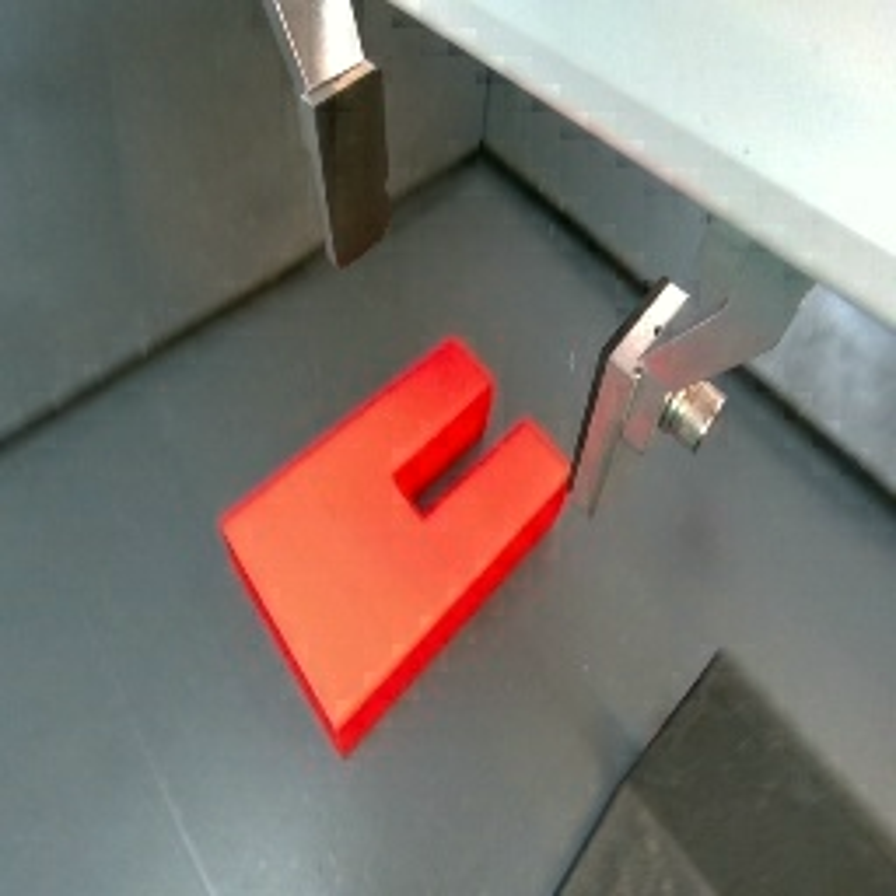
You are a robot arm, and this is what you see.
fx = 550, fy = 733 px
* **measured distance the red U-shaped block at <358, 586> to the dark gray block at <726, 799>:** 112 millimetres
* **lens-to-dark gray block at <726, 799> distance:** 148 millimetres
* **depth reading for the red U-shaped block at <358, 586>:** 164 millimetres
